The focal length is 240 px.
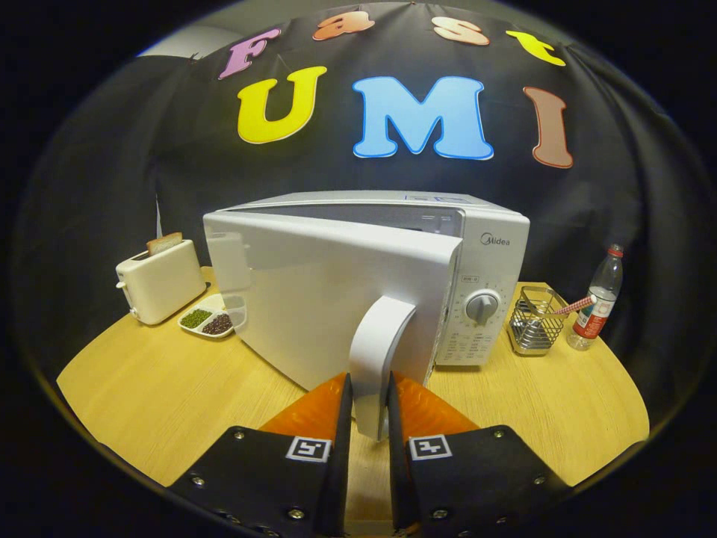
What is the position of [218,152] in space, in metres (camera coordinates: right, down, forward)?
(-0.450, -0.431, 0.601)

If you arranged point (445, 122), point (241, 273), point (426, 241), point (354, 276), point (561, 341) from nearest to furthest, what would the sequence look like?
1. point (426, 241)
2. point (354, 276)
3. point (241, 273)
4. point (561, 341)
5. point (445, 122)

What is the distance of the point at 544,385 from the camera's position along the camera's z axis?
23.5 cm

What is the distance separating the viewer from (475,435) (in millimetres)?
60

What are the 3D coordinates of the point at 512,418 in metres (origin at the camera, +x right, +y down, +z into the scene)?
(0.188, 0.209, 0.200)

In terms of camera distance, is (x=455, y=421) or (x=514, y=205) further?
(x=514, y=205)

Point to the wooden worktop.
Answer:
(170,388)

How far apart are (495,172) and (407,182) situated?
8.71 inches

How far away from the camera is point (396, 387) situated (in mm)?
113

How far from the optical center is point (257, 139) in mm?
575

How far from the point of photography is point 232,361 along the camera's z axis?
1.072ft

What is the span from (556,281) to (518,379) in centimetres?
43.3

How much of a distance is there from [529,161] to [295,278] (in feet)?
2.01

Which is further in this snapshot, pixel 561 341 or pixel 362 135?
pixel 362 135

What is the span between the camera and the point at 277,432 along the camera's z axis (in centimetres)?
7.3

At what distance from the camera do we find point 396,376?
0.13 meters

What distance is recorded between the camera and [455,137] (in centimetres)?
46.6

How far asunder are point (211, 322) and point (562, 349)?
0.67 metres
